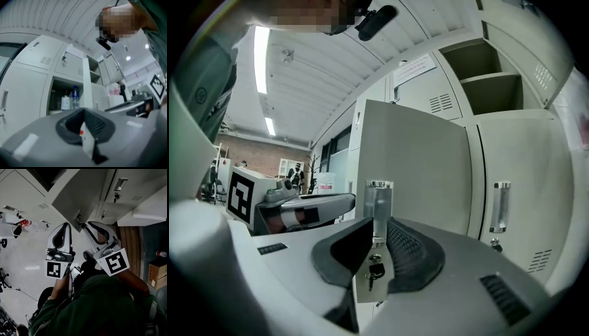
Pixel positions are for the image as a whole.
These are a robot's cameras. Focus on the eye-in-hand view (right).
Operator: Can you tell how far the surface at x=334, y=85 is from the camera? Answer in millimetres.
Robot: 1390 millimetres
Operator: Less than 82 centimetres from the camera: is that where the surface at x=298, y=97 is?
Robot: No
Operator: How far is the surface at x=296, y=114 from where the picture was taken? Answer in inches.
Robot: 79 inches
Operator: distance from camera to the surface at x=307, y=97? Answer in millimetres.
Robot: 1546 millimetres
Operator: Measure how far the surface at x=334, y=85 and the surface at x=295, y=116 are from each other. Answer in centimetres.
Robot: 163 centimetres
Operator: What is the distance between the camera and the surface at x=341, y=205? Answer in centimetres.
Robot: 13 centimetres
